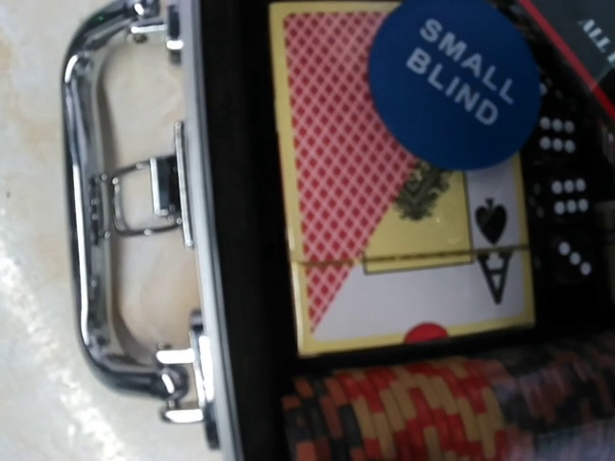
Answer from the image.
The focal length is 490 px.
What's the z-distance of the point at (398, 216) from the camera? 0.120 m
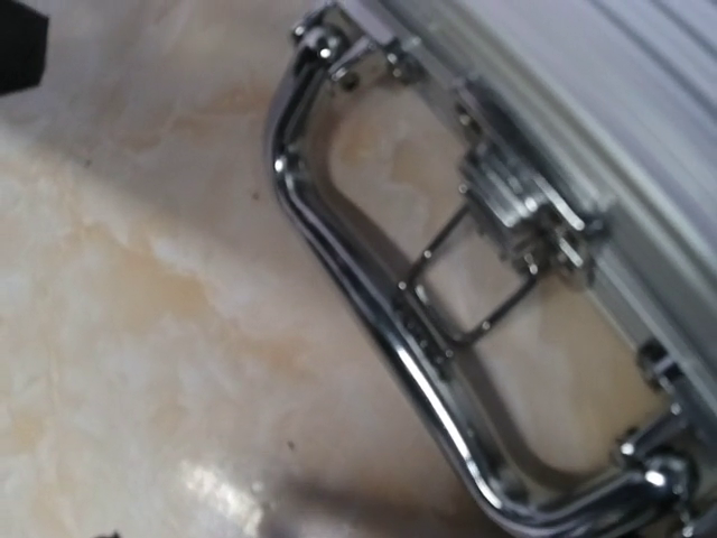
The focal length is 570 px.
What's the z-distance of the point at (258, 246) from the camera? 0.132 m
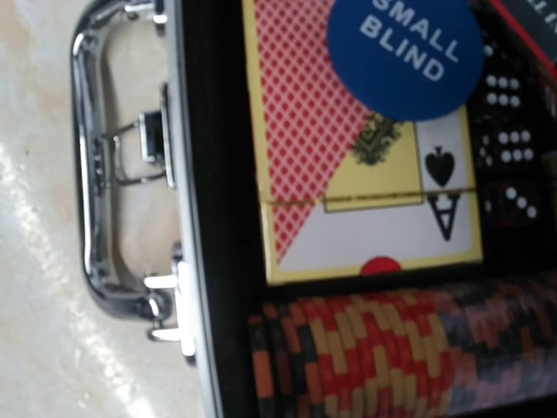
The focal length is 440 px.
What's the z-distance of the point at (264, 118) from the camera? 0.124 m
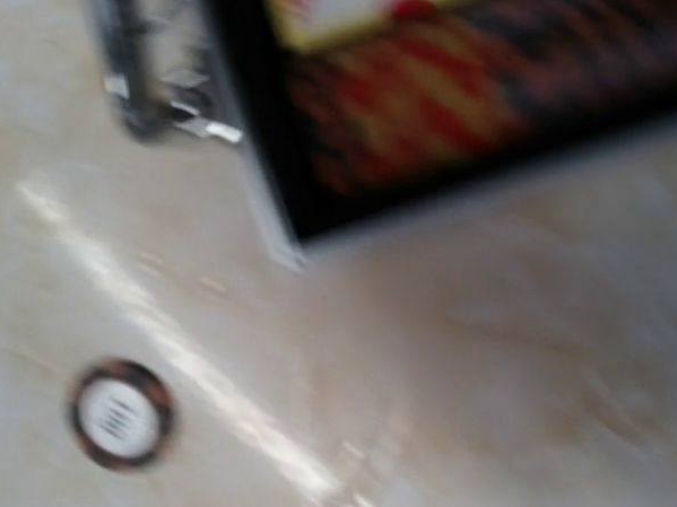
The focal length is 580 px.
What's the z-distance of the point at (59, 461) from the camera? 0.192 m
